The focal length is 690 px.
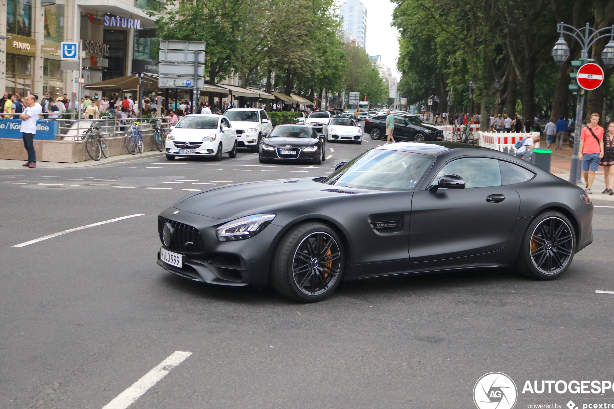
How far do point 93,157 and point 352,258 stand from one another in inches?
663

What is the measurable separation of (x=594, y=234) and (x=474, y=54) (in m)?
34.5

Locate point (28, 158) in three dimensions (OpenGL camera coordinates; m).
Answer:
(-7.27, 1.20, -18.20)

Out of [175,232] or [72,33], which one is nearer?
[175,232]

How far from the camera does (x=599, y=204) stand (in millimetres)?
14607

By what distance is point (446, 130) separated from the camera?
46.2m

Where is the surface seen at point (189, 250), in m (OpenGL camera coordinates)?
(-0.99, -0.39, -5.88)

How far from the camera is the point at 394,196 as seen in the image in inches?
246

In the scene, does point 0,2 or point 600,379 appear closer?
point 600,379

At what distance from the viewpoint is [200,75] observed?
1193 inches

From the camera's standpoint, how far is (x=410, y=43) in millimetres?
61547

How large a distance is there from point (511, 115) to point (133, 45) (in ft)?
83.5

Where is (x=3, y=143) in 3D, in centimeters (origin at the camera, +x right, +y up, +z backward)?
(-885, 178, -2033)

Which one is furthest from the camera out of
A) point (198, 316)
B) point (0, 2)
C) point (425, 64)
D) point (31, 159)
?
point (425, 64)

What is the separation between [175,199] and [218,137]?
437 inches

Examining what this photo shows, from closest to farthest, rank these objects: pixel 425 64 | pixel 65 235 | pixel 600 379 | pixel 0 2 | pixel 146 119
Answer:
pixel 600 379, pixel 65 235, pixel 146 119, pixel 0 2, pixel 425 64

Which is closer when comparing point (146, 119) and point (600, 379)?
point (600, 379)

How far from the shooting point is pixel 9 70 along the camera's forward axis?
34228mm

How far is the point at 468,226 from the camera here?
21.5ft

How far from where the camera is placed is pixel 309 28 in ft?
180

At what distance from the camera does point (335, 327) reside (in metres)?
5.22

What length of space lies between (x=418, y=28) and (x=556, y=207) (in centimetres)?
4086

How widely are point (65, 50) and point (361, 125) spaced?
46760 millimetres
